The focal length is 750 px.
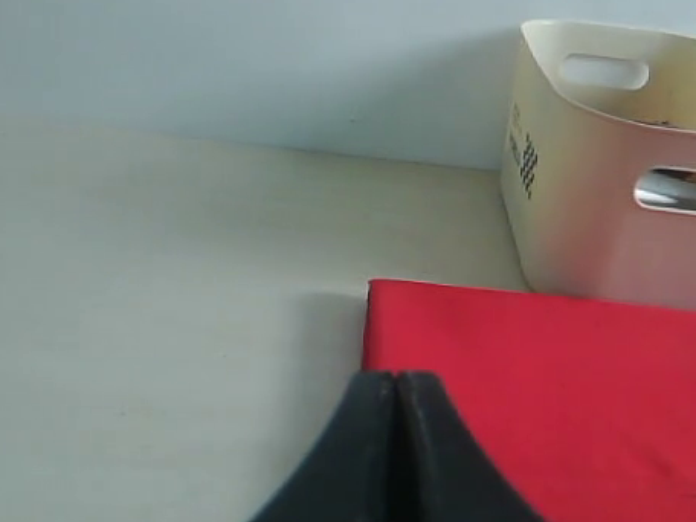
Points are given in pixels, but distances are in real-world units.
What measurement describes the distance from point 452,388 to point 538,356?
2.33 inches

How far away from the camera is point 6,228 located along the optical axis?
534 mm

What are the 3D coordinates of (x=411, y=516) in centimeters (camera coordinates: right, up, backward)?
(0.8, -3.0, -9.0)

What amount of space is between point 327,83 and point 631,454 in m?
0.406

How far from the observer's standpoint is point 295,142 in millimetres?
684

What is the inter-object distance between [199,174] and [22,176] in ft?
0.432

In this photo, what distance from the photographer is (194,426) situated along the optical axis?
0.388m

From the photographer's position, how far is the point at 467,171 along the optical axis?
2.229 ft

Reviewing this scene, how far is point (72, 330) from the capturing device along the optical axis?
445mm

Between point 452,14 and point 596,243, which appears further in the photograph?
point 452,14

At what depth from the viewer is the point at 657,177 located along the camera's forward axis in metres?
0.466

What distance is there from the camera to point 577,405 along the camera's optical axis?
39.3 cm

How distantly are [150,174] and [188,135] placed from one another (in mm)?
81

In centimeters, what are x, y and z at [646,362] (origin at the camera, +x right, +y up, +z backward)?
(17.0, -5.8, -42.4)

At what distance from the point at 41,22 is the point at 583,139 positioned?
18.12 inches

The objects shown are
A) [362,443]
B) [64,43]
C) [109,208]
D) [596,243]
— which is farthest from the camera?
[64,43]

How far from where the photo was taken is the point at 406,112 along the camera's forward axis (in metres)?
0.658

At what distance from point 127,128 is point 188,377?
0.345m

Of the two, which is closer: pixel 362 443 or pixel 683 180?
pixel 362 443

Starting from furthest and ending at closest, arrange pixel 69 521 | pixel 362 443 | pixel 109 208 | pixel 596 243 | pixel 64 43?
pixel 64 43 → pixel 109 208 → pixel 596 243 → pixel 69 521 → pixel 362 443

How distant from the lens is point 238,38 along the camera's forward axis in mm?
633

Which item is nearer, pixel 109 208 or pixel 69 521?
pixel 69 521

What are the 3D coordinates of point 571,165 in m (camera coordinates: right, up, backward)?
(0.138, 0.059, -0.454)
